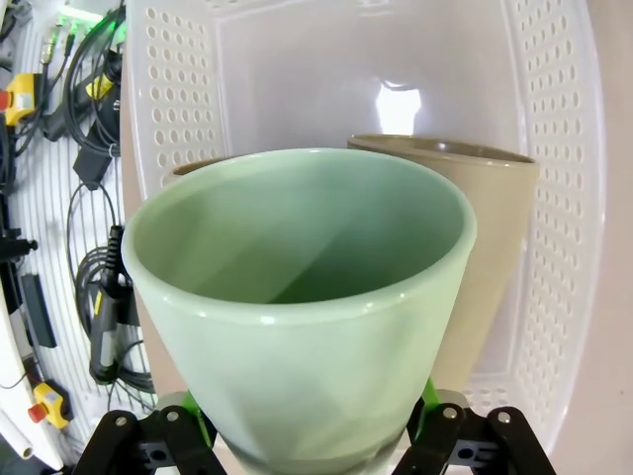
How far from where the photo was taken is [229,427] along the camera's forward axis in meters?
0.082

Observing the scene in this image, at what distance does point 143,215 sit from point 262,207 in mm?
42

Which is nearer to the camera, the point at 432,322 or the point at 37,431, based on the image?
the point at 432,322

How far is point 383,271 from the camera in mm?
119

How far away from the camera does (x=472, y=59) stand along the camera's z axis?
18.5 centimetres

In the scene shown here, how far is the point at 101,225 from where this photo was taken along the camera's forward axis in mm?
467

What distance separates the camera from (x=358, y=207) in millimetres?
116

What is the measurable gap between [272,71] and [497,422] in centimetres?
23.0

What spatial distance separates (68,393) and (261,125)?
0.720 metres

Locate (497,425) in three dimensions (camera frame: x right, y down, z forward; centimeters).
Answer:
(5.0, 4.9, 8.4)

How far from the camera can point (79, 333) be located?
1.747 feet

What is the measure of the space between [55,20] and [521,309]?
0.626 m

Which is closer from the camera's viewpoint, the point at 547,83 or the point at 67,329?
the point at 547,83

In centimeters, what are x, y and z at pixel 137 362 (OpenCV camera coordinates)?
(-28.5, 17.6, 50.3)

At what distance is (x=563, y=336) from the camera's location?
0.145m

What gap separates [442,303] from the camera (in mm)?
67

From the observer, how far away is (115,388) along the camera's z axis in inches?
20.86

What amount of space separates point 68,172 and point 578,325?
638mm

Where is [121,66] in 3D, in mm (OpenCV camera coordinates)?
(-262, -245, 384)

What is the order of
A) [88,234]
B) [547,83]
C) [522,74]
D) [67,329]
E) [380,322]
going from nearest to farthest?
1. [380,322]
2. [547,83]
3. [522,74]
4. [88,234]
5. [67,329]

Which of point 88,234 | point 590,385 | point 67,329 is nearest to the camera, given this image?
point 590,385

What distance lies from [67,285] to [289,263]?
1.893 ft

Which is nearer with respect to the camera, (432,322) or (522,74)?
(432,322)
